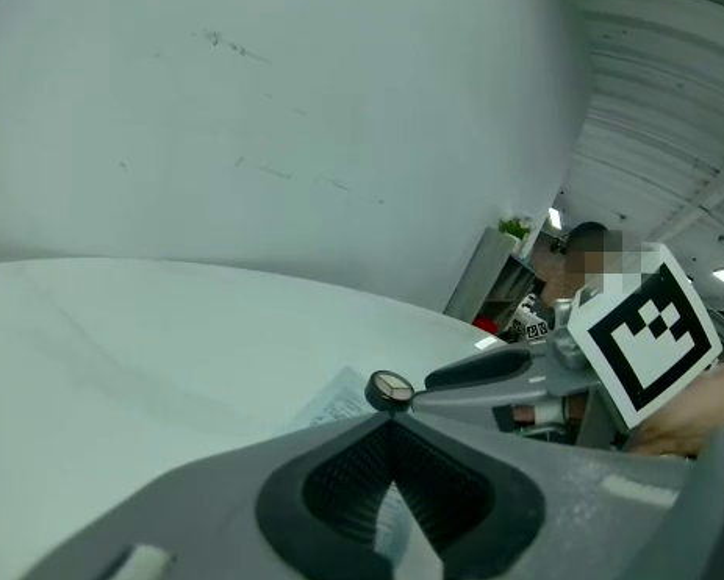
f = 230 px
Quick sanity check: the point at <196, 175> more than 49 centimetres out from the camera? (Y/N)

N

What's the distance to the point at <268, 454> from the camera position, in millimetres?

65 millimetres

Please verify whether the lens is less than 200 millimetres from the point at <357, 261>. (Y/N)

N

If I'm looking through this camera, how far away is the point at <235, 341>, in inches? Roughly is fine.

9 inches

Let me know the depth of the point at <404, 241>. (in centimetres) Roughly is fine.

60 centimetres

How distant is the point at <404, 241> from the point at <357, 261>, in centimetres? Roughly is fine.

15 centimetres

